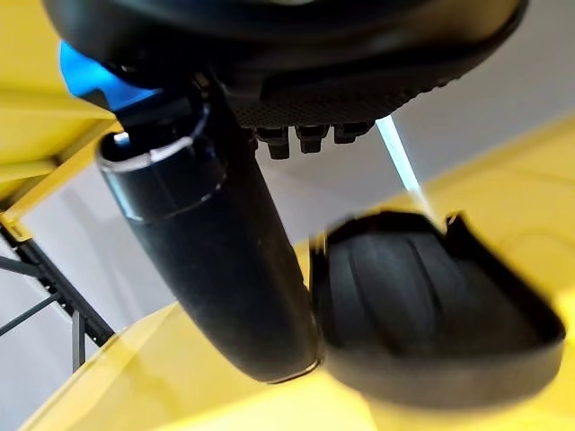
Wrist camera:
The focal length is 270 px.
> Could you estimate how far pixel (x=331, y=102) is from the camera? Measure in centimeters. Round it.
about 6 cm
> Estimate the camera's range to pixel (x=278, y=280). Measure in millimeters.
about 76 mm
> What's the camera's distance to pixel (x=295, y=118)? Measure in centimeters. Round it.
about 7 cm
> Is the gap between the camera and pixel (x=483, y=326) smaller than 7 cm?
no
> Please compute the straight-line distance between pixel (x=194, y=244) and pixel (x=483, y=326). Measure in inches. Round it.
about 5 in
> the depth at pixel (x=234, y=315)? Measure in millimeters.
about 73 mm
